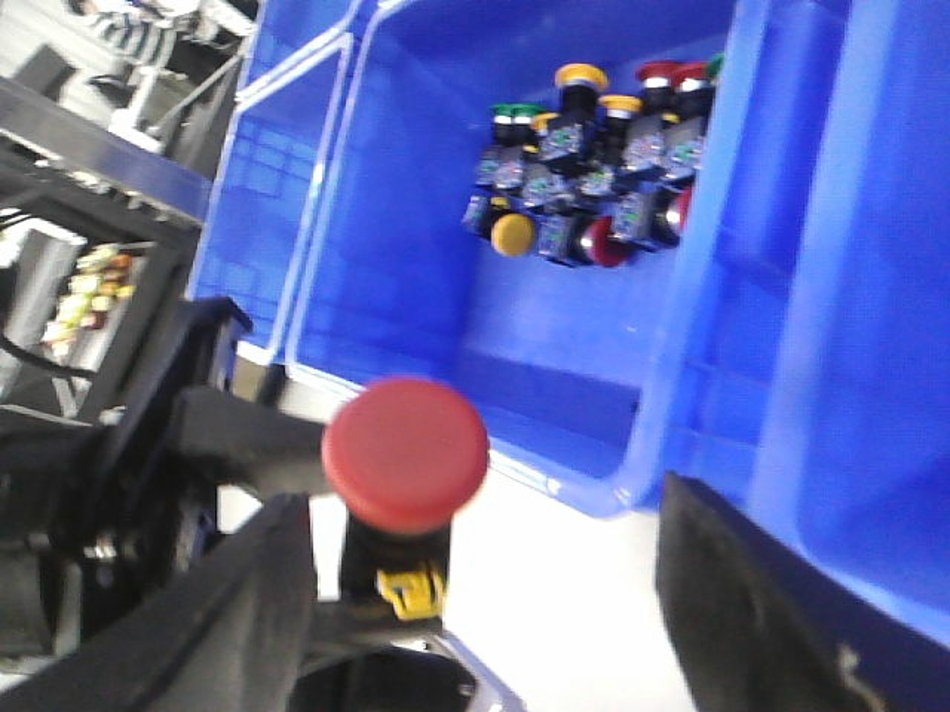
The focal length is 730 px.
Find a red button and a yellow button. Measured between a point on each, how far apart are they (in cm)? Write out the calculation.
Red button: at (407, 444), depth ~ 15.4 cm
Yellow button: at (512, 233), depth ~ 63.5 cm
Gap in the image plane ~ 12.4 cm
Depth gap = 63.5 - 15.4 = 48.1 cm
Distance = sqrt(gap in the image plane**2 + depth gap**2) = sqrt(12.4**2 + 48.1**2) = 49.7 cm
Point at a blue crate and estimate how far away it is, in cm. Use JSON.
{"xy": [248, 263], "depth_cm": 98.4}
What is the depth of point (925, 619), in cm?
21.0
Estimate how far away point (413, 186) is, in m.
0.677
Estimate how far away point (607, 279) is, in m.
0.558
